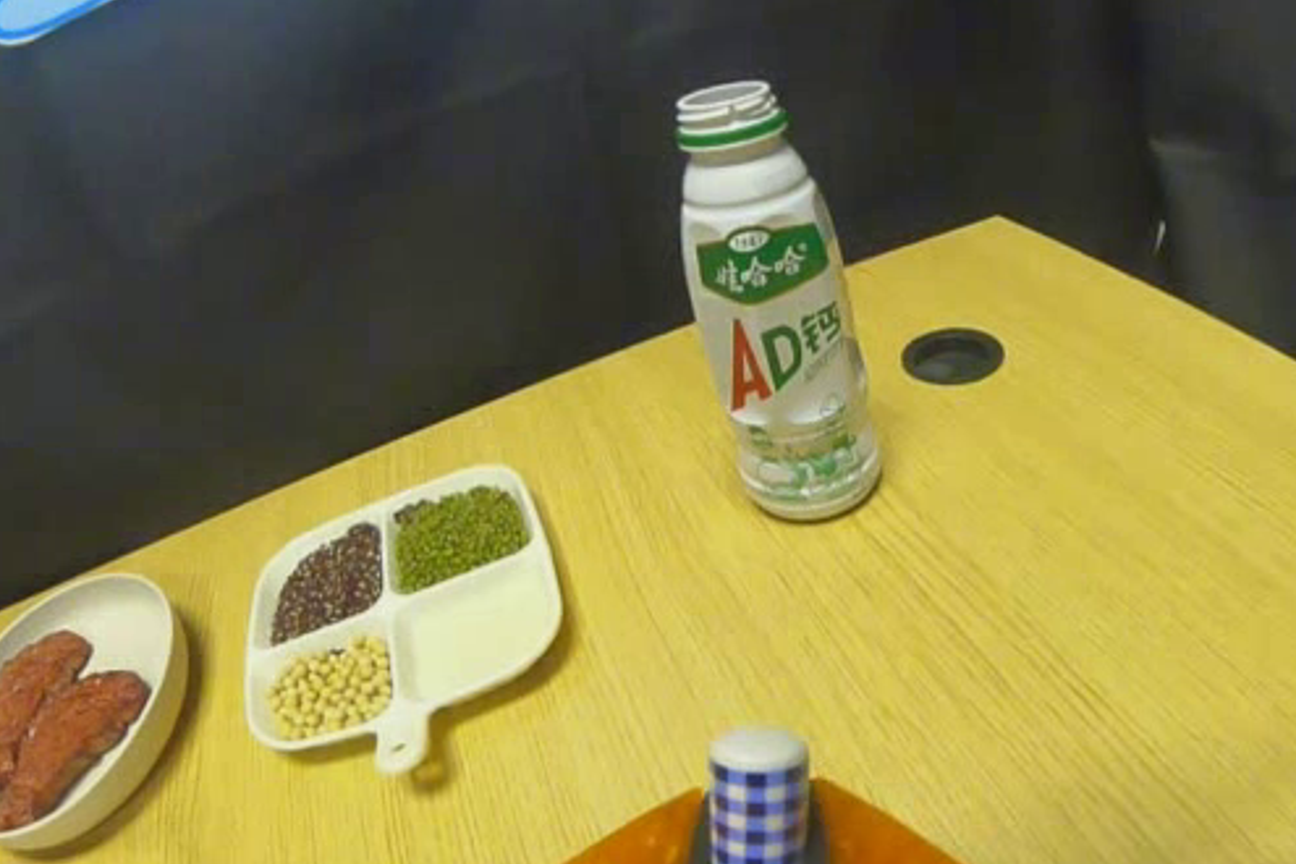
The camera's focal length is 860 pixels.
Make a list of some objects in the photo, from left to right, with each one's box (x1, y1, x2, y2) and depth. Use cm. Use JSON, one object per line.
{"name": "white divided plate", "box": [243, 466, 563, 775], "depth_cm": 32.0}
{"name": "white plastic bottle", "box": [675, 81, 882, 521], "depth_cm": 27.5}

